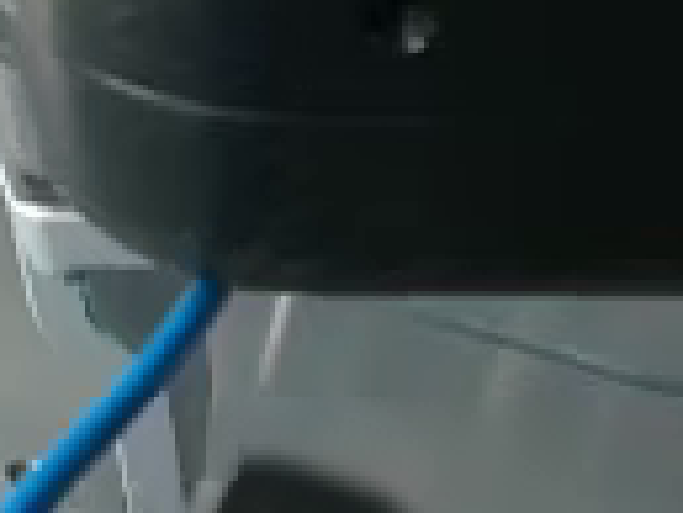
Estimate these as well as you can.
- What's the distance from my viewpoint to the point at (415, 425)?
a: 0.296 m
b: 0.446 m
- a: 0.296 m
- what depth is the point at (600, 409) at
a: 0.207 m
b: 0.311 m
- b: 0.311 m
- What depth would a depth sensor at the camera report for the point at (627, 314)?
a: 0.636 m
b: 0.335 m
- b: 0.335 m
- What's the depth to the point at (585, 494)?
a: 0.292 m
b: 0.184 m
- a: 0.292 m
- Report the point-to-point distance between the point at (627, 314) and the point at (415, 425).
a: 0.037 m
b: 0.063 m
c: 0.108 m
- b: 0.063 m
